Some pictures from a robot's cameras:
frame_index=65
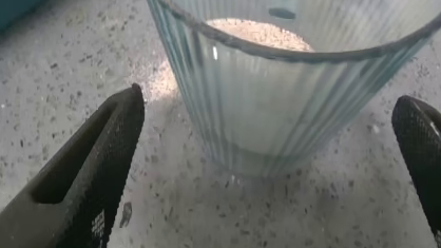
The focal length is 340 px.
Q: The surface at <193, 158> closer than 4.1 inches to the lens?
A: Nope
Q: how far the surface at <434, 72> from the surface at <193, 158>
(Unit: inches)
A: I'd say 5.8 inches.
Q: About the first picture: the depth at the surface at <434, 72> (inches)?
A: 7.6 inches.
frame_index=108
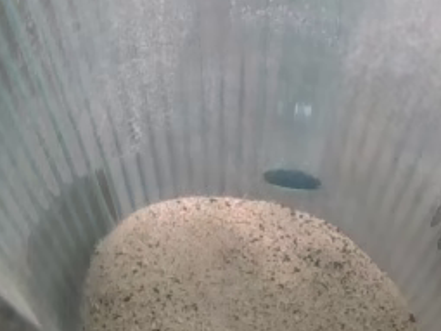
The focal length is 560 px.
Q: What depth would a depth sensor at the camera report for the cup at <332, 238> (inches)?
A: The cup at <332, 238> sits about 6.3 inches away.
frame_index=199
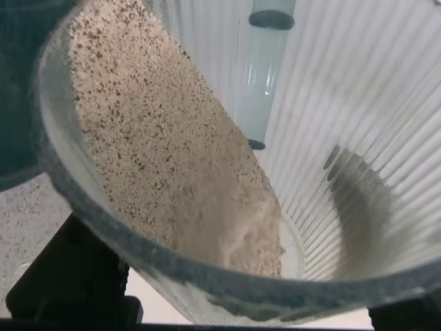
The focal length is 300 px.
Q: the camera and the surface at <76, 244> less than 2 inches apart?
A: Nope
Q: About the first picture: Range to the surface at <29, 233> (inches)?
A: I'd say 2.8 inches.
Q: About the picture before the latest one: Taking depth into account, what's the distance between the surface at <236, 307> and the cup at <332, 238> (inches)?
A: roughly 1.4 inches
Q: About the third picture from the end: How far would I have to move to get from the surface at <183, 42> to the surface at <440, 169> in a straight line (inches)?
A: I'd say 3.0 inches.
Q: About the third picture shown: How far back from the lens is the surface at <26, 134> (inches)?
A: Roughly 4.4 inches from the viewpoint.
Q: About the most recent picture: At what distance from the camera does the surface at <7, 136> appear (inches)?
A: Around 4.2 inches.
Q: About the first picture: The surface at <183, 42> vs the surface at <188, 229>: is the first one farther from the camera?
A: Nope
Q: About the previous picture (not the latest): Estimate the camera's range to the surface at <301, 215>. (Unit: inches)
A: I'd estimate 6.5 inches.
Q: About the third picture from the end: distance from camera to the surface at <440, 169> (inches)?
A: Roughly 3.6 inches from the viewpoint.
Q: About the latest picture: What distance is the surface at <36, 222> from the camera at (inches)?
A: The depth is 10.0 inches.
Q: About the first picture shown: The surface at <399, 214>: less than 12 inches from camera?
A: Yep
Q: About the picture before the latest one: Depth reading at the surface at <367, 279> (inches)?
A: Close to 5.9 inches.
